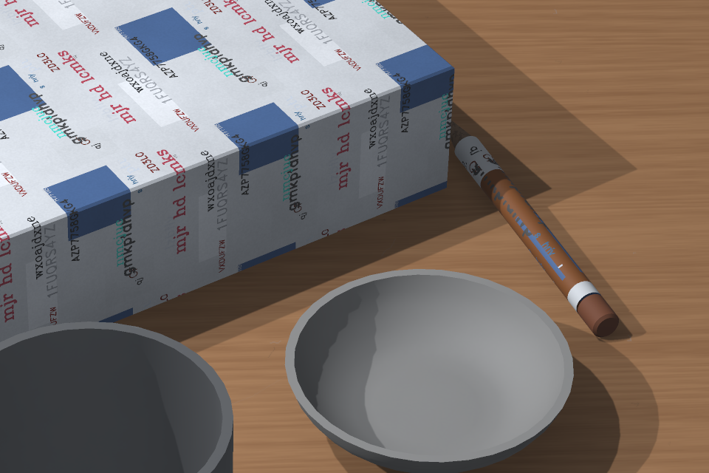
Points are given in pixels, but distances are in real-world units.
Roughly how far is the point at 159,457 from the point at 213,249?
14.6 centimetres

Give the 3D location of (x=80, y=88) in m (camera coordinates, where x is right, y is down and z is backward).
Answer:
(-0.093, -0.051, -1.007)

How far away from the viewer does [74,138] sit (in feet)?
3.23

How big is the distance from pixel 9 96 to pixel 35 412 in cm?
17.4

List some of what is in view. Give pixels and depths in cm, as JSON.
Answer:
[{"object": "bowl", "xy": [428, 369], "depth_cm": 97.7}]

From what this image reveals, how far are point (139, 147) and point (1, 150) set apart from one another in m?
0.05

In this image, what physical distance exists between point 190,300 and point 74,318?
0.146 feet

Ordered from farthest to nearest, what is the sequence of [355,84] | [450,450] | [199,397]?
[355,84], [450,450], [199,397]

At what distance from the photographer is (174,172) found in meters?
0.97

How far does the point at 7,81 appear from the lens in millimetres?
1008

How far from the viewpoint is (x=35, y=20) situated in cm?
103.7

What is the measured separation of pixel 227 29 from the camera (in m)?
1.04

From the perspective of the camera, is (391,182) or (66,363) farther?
(391,182)

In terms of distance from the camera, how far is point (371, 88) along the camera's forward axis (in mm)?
1012

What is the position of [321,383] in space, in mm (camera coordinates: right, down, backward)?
(-11, 48, -962)

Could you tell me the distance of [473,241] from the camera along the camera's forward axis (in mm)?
1036

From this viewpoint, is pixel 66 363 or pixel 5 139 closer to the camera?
pixel 66 363

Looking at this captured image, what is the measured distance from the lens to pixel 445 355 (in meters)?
0.98
